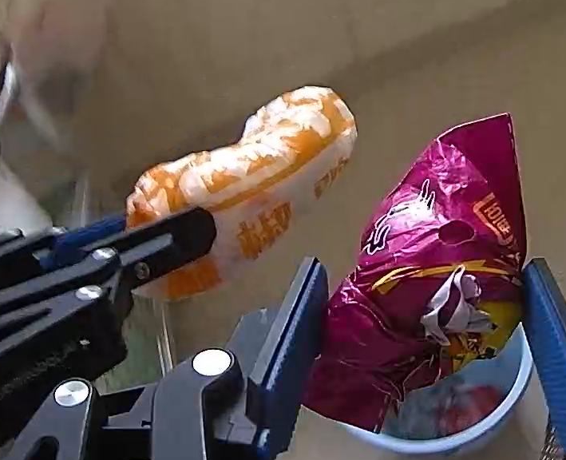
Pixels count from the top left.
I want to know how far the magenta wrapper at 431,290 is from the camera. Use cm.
Estimated at 10.4 centimeters.
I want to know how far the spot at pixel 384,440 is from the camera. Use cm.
Estimated at 47.2 centimeters.
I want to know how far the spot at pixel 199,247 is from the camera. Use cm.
Estimated at 17.8 centimeters.
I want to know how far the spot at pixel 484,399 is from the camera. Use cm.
Estimated at 63.0 centimeters.
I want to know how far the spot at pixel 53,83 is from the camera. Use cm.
Estimated at 86.2 centimeters.
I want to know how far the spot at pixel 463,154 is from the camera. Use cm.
Estimated at 11.6 centimeters.
